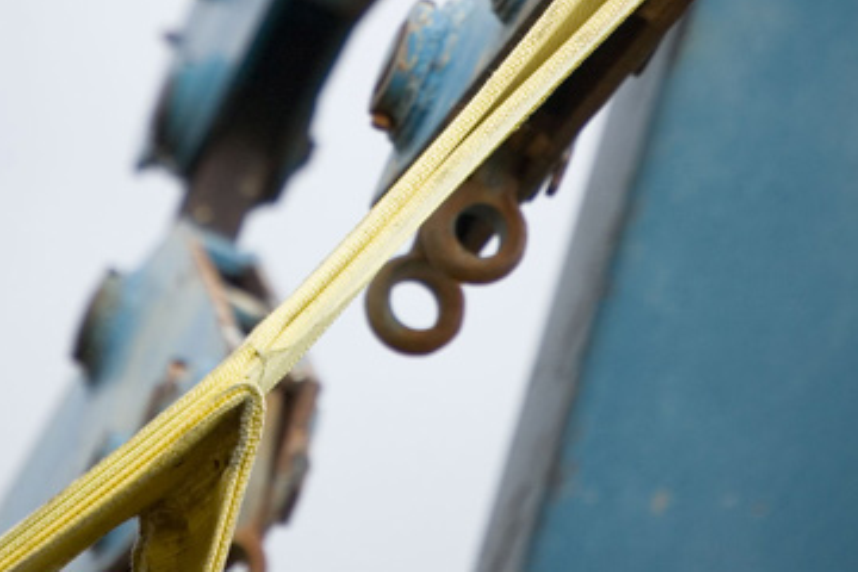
The bolted joint near (x=415, y=67) has a depth from the camera of 2.32 metres.
The picture puts the metal loop near (x=403, y=330) at a depth of 2.20 metres.
The range offset of point (x=301, y=399) beyond point (x=844, y=423) is 0.38 metres.
The distance separating the bolted joint near (x=415, y=67) and point (x=844, y=423) is roughly 0.47 metres.
Taking depth into account, the metal loop near (x=403, y=330) and the rusty metal ring near (x=473, y=234) are 0.09 metres apart.
The depth of the rusty metal ring near (x=473, y=234) is 2.18 metres.
